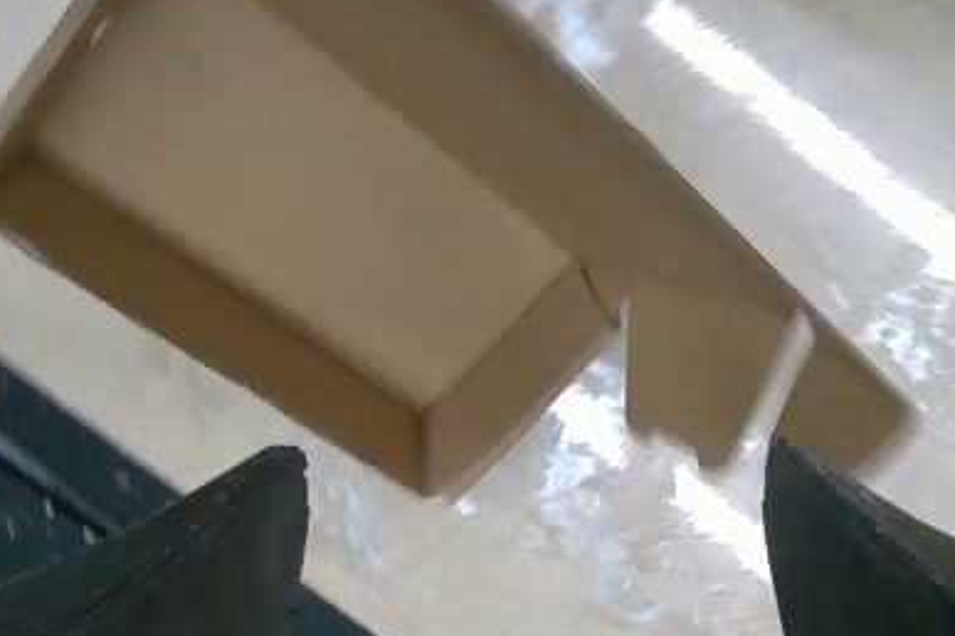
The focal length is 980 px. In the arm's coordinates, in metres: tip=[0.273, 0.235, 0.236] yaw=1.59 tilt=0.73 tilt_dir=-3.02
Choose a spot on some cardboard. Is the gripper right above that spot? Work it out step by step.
Cardboard: pixel (287, 141)
Going straight down, the gripper lands at: (590, 310)
Error right in the picture ≈ -0.109 m
Error up in the picture ≈ 0.058 m
Picture right, in the arm's axes = (cos(yaw), sin(yaw)) = (cos(1.59), sin(1.59)) = (-0.019, 1.000)
Picture up, in the arm's axes = (-sin(yaw), cos(yaw)) = (-1.000, -0.019)
Move = error right * picture right + error up * picture up = -0.109 * (-0.019, 1.000) + 0.058 * (-1.000, -0.019) = (-0.056, -0.110) m
Goal = tip + move = (0.273, 0.235) + (-0.056, -0.110) = (0.217, 0.125) m
Length of the move = sqrt((-0.056)^2 + (-0.110)^2) = 0.123 m
Lined up (within 0.02 m)? 0.123 >= 0.02, so no
